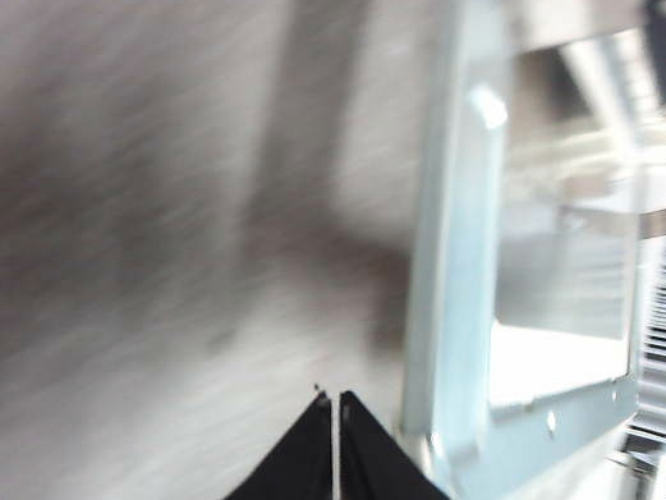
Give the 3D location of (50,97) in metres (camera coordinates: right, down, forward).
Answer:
(-0.049, -0.026, 0.102)

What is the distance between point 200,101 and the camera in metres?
0.13

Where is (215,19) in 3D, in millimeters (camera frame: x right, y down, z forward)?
(-25, -49, 127)

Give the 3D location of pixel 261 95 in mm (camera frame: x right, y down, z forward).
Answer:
(-17, -37, 142)

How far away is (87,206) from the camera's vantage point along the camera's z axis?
0.11m

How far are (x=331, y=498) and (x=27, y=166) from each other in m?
0.08

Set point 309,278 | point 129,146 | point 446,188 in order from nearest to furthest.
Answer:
1. point 129,146
2. point 446,188
3. point 309,278

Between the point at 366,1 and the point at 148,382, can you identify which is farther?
the point at 366,1

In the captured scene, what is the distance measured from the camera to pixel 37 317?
4.17 inches

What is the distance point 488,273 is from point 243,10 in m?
0.09

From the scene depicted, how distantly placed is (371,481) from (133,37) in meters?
0.09

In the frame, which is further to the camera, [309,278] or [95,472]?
[309,278]

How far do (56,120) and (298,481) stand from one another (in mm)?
74

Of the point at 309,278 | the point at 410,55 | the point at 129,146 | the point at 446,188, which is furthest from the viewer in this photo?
the point at 410,55

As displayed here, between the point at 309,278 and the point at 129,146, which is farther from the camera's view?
the point at 309,278

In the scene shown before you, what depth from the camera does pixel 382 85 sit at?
18.4cm

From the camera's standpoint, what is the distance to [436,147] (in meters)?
0.14

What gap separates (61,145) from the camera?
105 millimetres

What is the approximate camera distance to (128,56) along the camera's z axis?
112 millimetres

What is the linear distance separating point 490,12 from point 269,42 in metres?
0.08

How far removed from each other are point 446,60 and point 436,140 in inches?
1.12

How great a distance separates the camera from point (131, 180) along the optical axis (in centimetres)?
11.7

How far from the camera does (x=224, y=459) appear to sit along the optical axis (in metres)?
0.15
